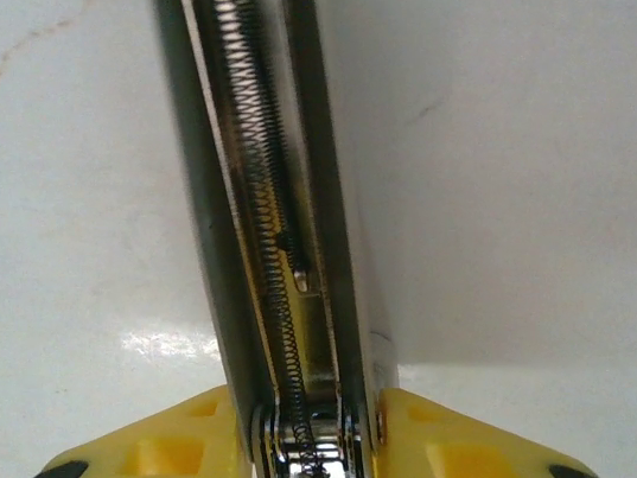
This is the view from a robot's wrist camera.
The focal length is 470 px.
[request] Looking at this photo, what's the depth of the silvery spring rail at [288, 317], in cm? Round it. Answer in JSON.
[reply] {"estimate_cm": 8}
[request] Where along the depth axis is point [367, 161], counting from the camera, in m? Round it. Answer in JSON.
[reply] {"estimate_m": 0.09}
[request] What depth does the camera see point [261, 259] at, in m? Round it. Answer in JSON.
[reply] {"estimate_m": 0.08}
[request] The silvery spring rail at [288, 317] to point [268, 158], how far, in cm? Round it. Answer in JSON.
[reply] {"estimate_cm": 3}
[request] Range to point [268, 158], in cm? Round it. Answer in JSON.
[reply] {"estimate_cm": 7}
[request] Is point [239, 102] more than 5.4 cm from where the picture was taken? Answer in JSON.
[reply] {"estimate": true}
